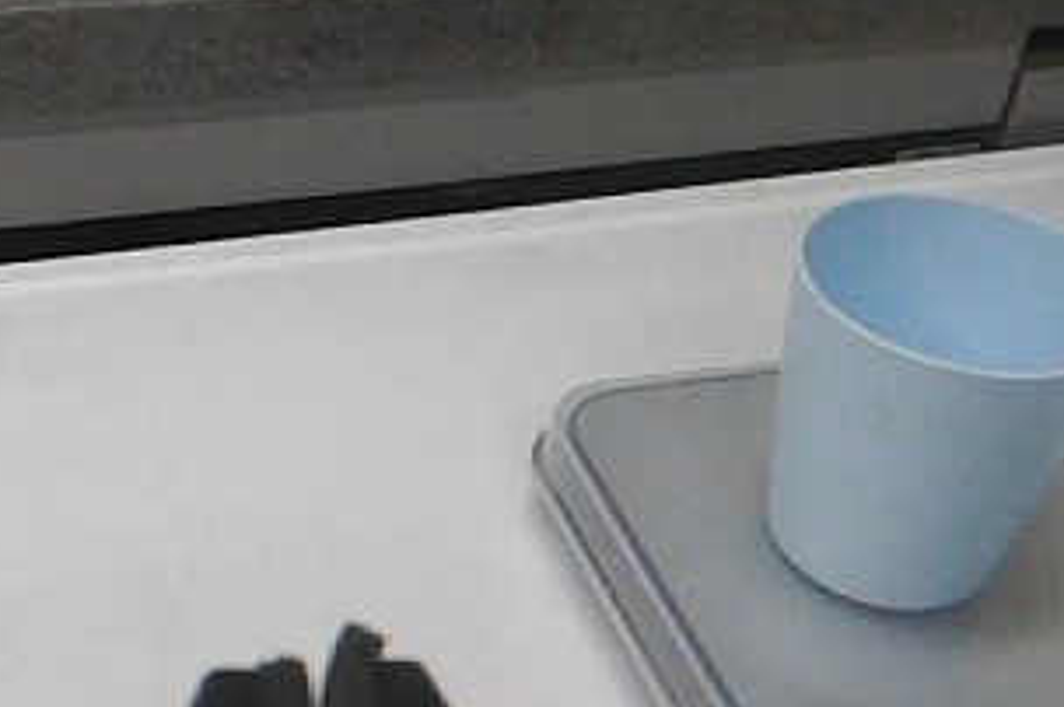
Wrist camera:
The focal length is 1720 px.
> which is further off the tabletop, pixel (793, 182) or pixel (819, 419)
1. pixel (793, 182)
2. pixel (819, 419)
2.
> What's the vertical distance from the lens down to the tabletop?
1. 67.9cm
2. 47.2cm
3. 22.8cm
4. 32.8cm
4.
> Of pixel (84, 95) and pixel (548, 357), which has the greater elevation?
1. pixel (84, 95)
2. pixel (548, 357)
1.
